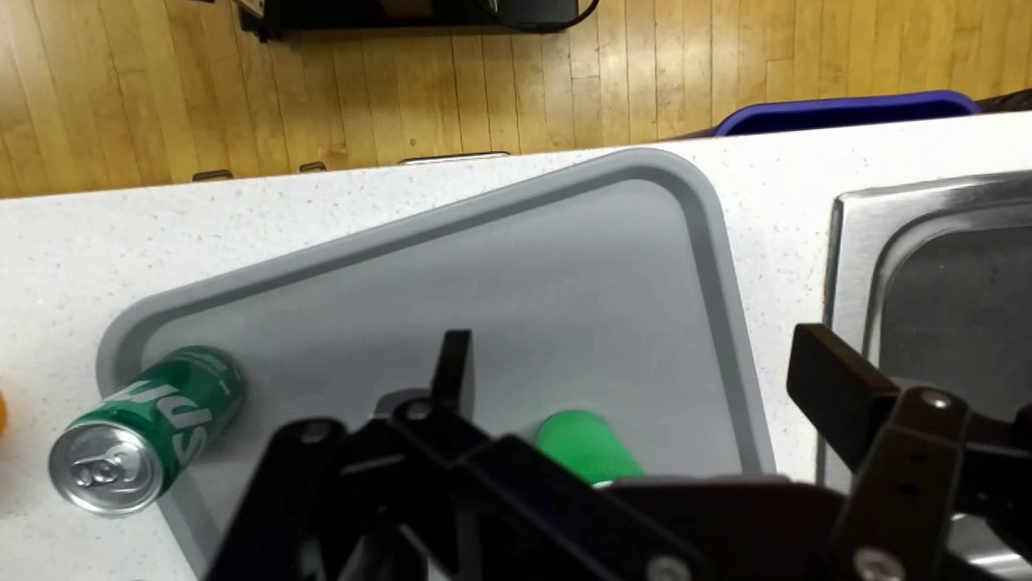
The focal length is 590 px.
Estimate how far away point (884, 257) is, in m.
0.415
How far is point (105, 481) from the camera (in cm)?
29.3
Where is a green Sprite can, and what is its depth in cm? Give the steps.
Pixel: (123, 450)
Endpoints: (120, 390), (179, 473)
Size in the image = √((179 − 120)² + (473 − 390)²) = 102 px
Physical size ≈ 5.3 cm
Depth = focal length × physical size ÷ size in the image = 590 × 5.3 ÷ 102 = 30.7 cm
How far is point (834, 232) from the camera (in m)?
0.408
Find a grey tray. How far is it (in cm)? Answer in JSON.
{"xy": [575, 265], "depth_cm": 39.6}
